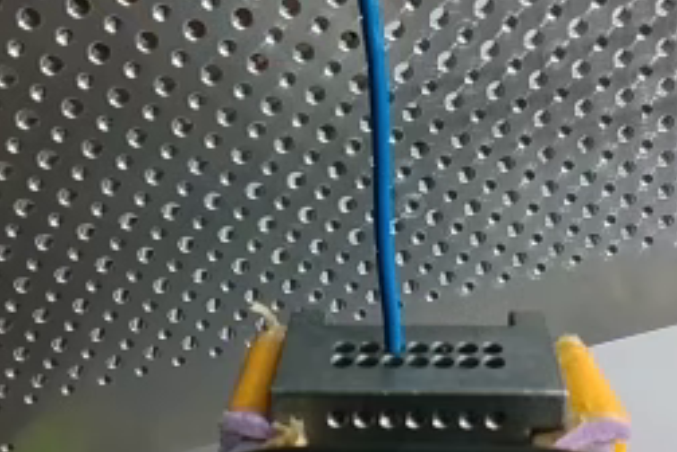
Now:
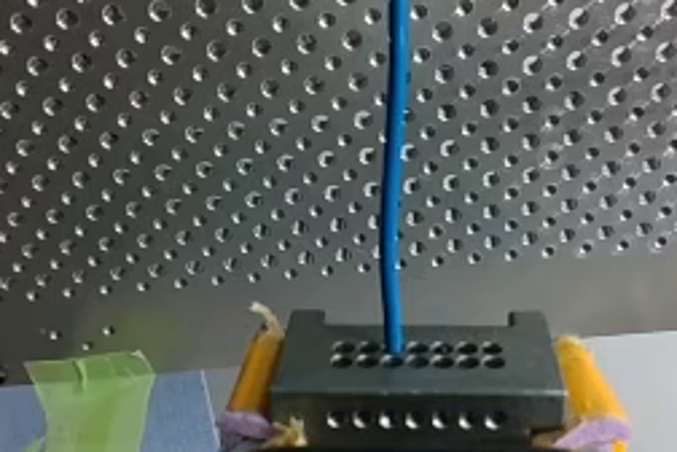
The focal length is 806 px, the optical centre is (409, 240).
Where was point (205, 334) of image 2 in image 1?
[107, 435]
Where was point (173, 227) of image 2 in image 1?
[47, 335]
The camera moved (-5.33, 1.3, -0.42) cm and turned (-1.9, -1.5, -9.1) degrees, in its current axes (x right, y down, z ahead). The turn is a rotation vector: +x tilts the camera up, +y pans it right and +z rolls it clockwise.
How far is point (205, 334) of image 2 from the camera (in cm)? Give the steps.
Match in image 1: (107, 435)
Lens distortion: small
Corrected for the turn = (107, 435) rotated by (1.9, 1.5, 9.1) degrees = (108, 358)
Disparity in x = 108 − 205 = -97 px
Pixels from centre = 108 − 409 = -301 px
Depth = (focal length × move right − pixels from centre × move ahead) ÷ disparity = (806 × (-5.33) − (-301) × (-0.42)) ÷ (-97) = (-4295.98 − 126.42) ÷ (-97) = -4422.4 ÷ (-97) = 45.6 cm
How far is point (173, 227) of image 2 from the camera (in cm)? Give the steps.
Match in image 1: (47, 335)
Lens distortion: small
Corrected for the turn = (47, 335) rotated by (1.9, 1.5, 9.1) degrees = (65, 251)
Disparity in x = 65 − 173 = -108 px
Pixels from centre = 65 − 409 = -344 px
Depth = (focal length × move right − pixels from centre × move ahead) ÷ disparity = (806 × (-5.33) − (-344) × (-0.42)) ÷ (-108) = (-4295.98 − 144.48) ÷ (-108) = -4440.46 ÷ (-108) = 41.1 cm
